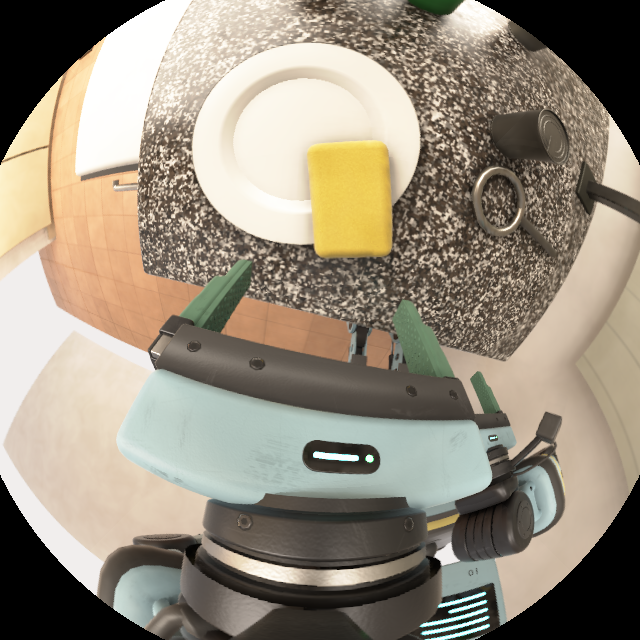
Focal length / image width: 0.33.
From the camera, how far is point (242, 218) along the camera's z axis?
0.224 meters

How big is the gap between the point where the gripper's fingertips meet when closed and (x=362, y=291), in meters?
0.158

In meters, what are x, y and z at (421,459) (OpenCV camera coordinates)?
(0.027, 0.037, 0.044)

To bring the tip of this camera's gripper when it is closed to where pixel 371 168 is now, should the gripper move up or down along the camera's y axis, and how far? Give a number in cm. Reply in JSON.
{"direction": "up", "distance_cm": 12.6}

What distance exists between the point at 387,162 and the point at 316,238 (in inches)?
4.34

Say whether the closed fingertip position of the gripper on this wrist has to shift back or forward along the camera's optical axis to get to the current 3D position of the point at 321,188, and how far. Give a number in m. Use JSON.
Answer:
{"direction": "forward", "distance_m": 0.035}

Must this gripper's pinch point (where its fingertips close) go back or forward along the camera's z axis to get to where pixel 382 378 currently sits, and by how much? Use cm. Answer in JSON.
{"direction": "back", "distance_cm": 8.5}

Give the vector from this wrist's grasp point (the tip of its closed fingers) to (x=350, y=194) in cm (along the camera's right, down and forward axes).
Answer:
(2.5, -10.3, 3.4)

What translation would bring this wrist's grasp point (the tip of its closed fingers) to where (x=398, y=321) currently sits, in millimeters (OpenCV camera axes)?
(52, 22, -2)

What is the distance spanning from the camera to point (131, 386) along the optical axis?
73.68 inches

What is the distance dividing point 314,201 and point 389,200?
0.076 m

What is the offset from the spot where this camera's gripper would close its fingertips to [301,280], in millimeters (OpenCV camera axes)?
(-31, -34, 141)

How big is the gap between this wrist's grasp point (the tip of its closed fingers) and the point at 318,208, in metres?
0.103

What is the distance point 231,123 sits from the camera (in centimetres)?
15.5

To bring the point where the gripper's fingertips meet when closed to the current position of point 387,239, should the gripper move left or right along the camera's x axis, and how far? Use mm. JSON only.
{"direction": "right", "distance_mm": 64}

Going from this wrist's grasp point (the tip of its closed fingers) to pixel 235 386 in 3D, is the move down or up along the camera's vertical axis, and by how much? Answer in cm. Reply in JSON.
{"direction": "down", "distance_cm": 3.8}

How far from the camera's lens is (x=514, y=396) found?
73.9 cm

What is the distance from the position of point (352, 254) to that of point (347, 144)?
0.118 m

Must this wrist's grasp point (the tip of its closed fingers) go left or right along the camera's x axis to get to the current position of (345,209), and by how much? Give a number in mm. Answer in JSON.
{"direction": "right", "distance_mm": 20}

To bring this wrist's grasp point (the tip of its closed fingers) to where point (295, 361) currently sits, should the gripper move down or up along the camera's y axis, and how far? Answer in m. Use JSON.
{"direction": "down", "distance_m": 0.033}
